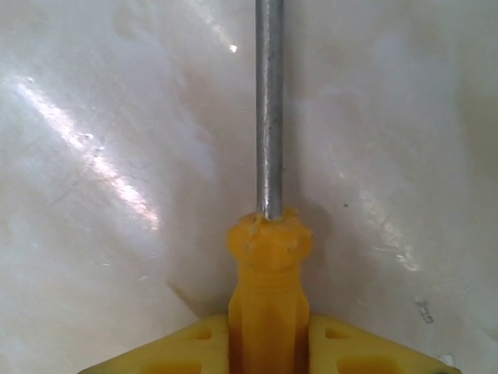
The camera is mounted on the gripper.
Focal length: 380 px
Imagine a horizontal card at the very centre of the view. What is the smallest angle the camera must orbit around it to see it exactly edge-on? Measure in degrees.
76
